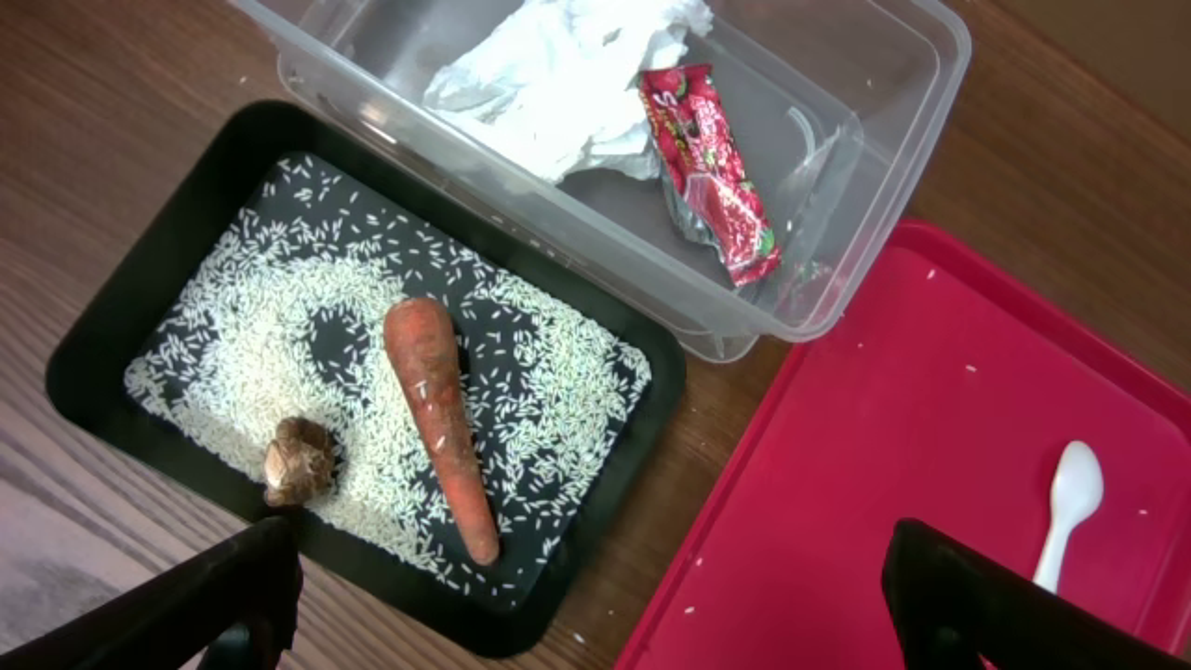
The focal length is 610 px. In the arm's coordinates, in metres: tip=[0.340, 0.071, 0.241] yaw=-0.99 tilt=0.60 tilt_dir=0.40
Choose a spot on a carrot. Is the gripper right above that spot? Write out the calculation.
Carrot: at (419, 334)
Spot straight below the gripper: (539, 455)
Gap right in the image ~ -0.063 m
Gap up in the image ~ 0.063 m
Image right, in the arm's axes = (cos(yaw), sin(yaw)) = (cos(-0.99), sin(-0.99)) = (0.549, -0.836)
Image up, in the arm's axes = (-sin(yaw), cos(yaw)) = (0.836, 0.549)
Move = gap right * image right + gap up * image up = -0.063 * (0.549, -0.836) + 0.063 * (0.836, 0.549) = (0.018, 0.087) m
New position = tip + move = (0.340, 0.071) + (0.018, 0.087) = (0.358, 0.158) m
Length of the move = sqrt(0.018**2 + 0.087**2) = 0.089 m
Lined up (within 0.02 m)? 0.089 >= 0.02, so no
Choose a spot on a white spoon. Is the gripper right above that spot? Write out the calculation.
White spoon: at (1076, 490)
Spot straight below the gripper: (539, 455)
Gap right in the image ~ 0.332 m
Gap up in the image ~ -0.021 m
Image right, in the arm's axes = (cos(yaw), sin(yaw)) = (cos(-0.99), sin(-0.99)) = (0.549, -0.836)
Image up, in the arm's axes = (-sin(yaw), cos(yaw)) = (0.836, 0.549)
Move = gap right * image right + gap up * image up = 0.332 * (0.549, -0.836) + (-0.021) * (0.836, 0.549) = (0.165, -0.289) m
New position = tip + move = (0.340, 0.071) + (0.165, -0.289) = (0.505, -0.218) m
Length of the move = sqrt(0.165**2 + (-0.289)**2) = 0.333 m
Lined up (within 0.02 m)? 0.333 >= 0.02, so no
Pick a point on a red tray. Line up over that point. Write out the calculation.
Red tray: at (923, 412)
Spot straight below the gripper: (539, 455)
Gap right in the image ~ 0.236 m
Gap up in the image ~ 0.026 m
Image right, in the arm's axes = (cos(yaw), sin(yaw)) = (cos(-0.99), sin(-0.99)) = (0.549, -0.836)
Image up, in the arm's axes = (-sin(yaw), cos(yaw)) = (0.836, 0.549)
Move = gap right * image right + gap up * image up = 0.236 * (0.549, -0.836) + 0.026 * (0.836, 0.549) = (0.151, -0.183) m
New position = tip + move = (0.340, 0.071) + (0.151, -0.183) = (0.491, -0.112) m
Length of the move = sqrt(0.151**2 + (-0.183)**2) = 0.237 m
Lined up before the move (within 0.02 m)? 0.237 >= 0.02, so no
